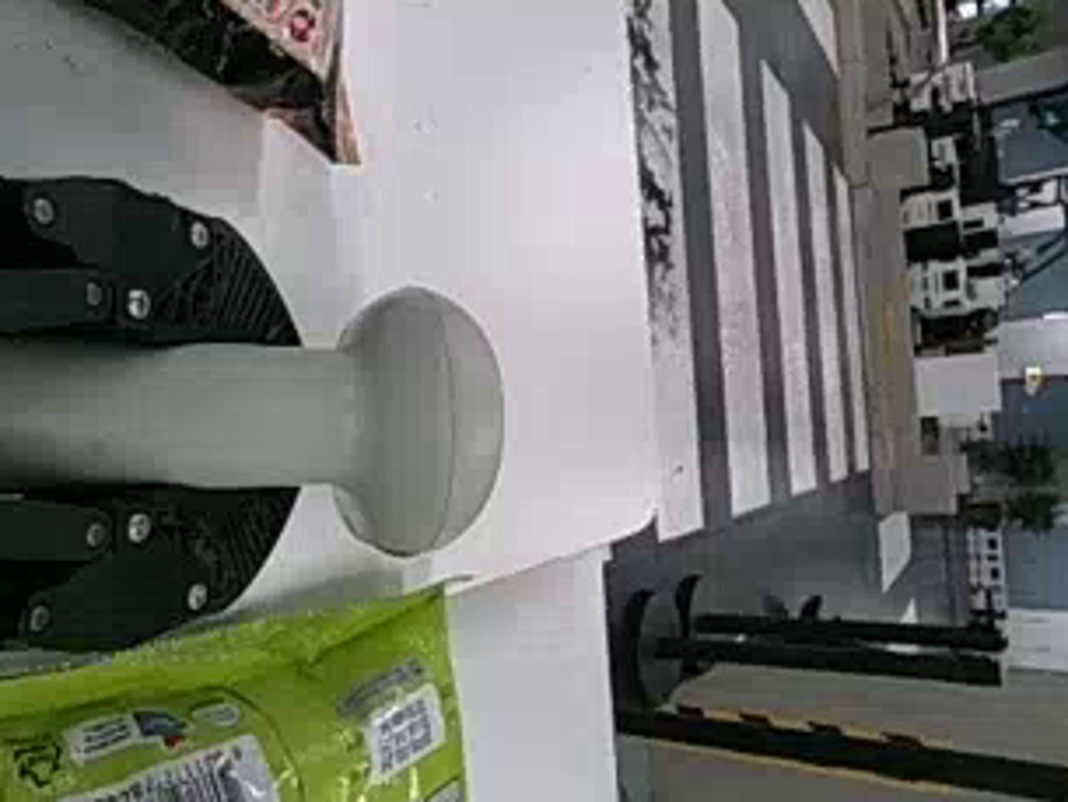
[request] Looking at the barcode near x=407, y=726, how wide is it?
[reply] ~2 cm
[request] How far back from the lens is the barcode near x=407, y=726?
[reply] ~24 cm
